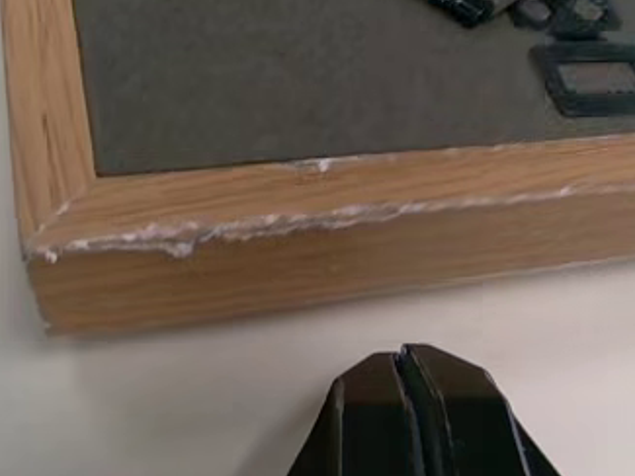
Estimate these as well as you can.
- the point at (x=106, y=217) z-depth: 9cm
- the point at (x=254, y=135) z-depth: 10cm
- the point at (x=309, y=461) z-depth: 7cm
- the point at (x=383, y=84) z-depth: 11cm
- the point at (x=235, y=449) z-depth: 10cm
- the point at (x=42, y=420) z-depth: 10cm
